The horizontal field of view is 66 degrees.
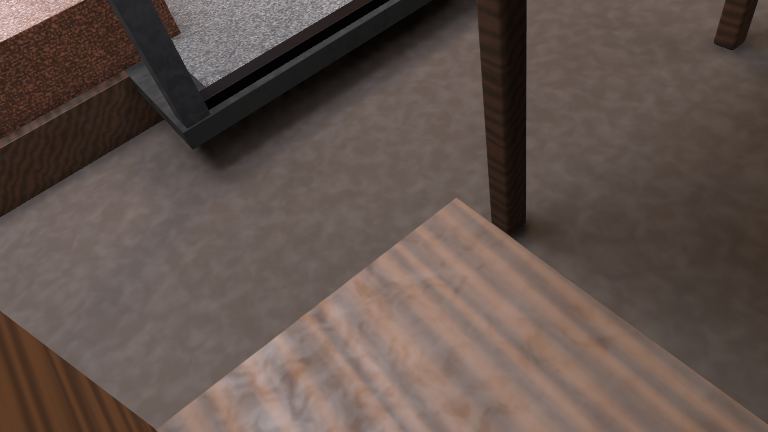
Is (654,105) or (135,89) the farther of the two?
(135,89)

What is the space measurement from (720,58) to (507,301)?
4.239 ft

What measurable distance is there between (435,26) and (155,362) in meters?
1.29

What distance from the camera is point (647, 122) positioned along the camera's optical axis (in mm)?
1448

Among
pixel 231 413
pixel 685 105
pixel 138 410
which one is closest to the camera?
pixel 231 413

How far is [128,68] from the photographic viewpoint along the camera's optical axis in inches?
67.22

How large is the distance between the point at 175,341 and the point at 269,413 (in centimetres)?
77.8

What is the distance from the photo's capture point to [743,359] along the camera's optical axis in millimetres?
1043

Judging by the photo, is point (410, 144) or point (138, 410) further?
point (410, 144)

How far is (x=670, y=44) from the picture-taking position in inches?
63.67

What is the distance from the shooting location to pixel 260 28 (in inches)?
66.41

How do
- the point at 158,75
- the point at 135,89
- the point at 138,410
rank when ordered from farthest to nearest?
the point at 135,89 → the point at 158,75 → the point at 138,410

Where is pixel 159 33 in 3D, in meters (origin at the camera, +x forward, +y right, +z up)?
(1.301, -0.496, 0.404)

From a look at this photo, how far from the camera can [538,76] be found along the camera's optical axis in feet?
5.35

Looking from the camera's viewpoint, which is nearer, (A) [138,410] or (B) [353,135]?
(A) [138,410]

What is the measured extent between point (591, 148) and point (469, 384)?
1005 millimetres

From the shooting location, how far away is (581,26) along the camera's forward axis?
1.74 meters

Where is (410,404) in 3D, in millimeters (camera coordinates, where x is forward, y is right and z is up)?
(572, 26, -183)

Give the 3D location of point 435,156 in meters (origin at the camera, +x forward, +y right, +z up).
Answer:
(1.506, 0.132, 0.152)

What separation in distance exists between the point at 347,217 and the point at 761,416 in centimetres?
90.8

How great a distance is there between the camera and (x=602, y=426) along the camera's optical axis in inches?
20.75

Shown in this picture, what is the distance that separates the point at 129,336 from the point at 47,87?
0.76 metres

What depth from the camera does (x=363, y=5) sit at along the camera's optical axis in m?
1.64
